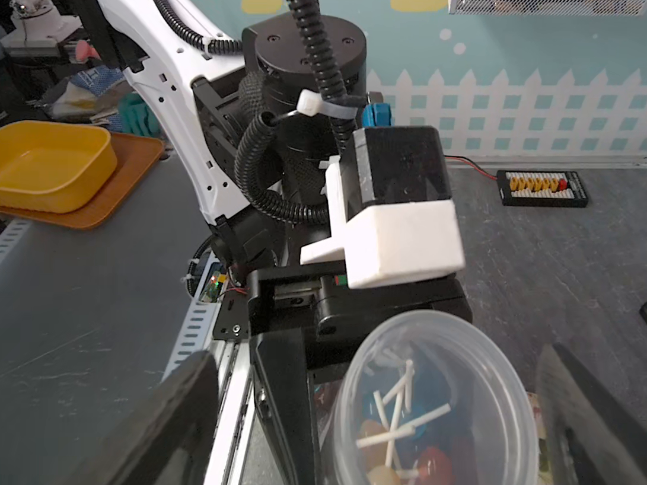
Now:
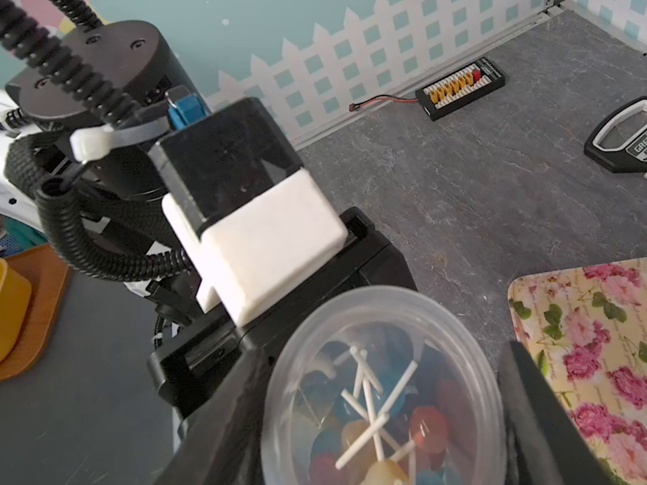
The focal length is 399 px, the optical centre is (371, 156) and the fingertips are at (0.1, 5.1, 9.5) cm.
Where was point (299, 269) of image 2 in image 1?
[419, 271]
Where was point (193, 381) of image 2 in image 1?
[270, 309]
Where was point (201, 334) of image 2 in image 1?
[294, 277]
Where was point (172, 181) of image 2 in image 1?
[362, 160]
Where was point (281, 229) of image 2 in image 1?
[419, 236]
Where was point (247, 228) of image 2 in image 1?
[398, 221]
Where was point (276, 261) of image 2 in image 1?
[409, 256]
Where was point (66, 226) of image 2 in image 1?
[255, 147]
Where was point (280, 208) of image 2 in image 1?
[424, 220]
